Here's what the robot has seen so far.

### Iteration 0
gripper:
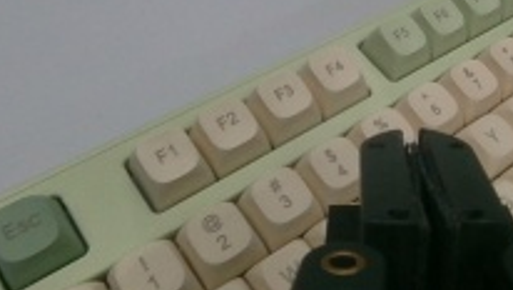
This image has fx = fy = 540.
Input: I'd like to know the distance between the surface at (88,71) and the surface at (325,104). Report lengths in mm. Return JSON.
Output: {"value_mm": 105}

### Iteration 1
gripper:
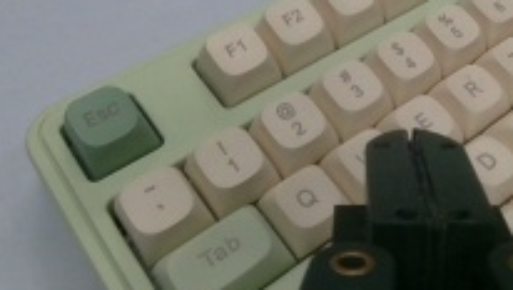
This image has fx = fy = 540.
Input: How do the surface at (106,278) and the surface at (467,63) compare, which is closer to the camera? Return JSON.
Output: {"value": "surface at (106,278)"}
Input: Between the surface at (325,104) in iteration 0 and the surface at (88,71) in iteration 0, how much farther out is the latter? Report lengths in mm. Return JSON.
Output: {"value_mm": 59}
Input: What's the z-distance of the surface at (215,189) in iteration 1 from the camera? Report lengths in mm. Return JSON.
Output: {"value_mm": 130}
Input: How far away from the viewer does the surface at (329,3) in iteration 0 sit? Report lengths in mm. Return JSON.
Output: {"value_mm": 246}
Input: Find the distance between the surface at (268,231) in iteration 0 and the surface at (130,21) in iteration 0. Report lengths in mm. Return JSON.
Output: {"value_mm": 136}
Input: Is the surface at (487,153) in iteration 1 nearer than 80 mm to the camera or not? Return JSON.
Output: {"value": false}
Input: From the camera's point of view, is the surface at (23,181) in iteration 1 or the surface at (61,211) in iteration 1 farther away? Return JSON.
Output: {"value": "surface at (23,181) in iteration 1"}
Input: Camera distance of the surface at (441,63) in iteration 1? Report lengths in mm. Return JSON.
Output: {"value_mm": 150}
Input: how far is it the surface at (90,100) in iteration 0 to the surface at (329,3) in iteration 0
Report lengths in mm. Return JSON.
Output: {"value_mm": 110}
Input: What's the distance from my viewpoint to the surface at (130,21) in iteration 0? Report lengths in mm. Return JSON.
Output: {"value_mm": 242}
